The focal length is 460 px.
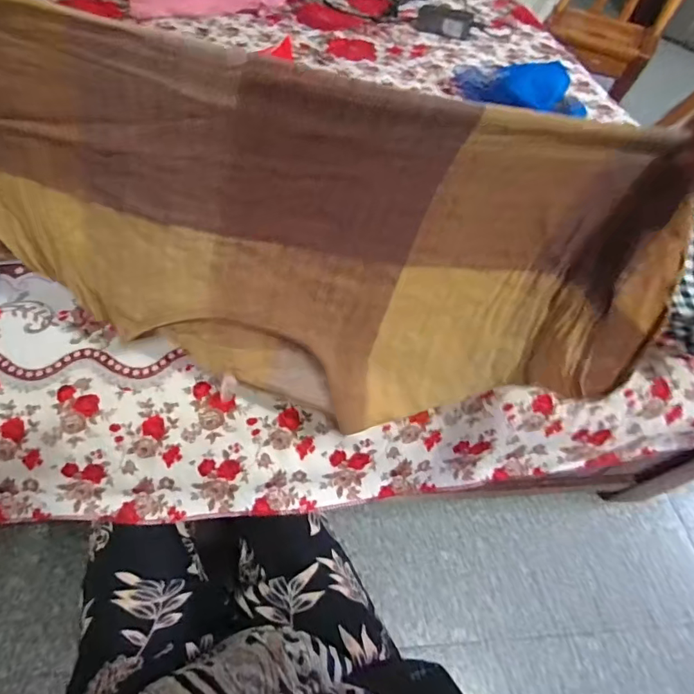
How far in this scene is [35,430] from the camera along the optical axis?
1.472 ft

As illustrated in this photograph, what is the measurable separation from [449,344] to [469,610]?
65.0cm

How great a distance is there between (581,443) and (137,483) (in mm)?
511

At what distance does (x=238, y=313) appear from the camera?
0.404 m

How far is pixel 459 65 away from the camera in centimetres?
96.5

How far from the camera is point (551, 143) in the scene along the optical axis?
356 millimetres

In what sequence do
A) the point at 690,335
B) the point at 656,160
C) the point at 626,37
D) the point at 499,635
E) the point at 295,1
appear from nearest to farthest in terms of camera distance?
1. the point at 656,160
2. the point at 690,335
3. the point at 499,635
4. the point at 295,1
5. the point at 626,37

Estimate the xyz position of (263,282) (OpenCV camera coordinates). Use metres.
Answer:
(-0.076, -0.059, 0.393)

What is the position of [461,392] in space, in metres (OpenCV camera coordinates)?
(0.104, 0.040, 0.475)

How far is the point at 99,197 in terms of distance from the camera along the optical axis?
32.8 cm

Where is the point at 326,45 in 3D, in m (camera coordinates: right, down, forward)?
(-0.051, -0.661, 0.952)

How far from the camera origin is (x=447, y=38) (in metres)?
1.054

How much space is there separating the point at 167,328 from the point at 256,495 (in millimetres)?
217

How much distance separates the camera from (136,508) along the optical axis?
0.493 m

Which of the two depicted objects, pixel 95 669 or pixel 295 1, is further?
pixel 295 1

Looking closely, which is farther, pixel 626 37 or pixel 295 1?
pixel 626 37

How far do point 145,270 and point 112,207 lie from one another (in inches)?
2.32

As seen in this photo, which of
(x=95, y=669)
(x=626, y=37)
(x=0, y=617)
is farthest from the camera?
(x=626, y=37)

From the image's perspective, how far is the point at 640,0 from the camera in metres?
1.497

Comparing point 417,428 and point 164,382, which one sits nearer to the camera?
point 164,382

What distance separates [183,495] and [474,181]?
0.426 meters

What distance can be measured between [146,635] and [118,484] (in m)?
0.143

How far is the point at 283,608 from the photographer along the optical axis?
1.592 feet
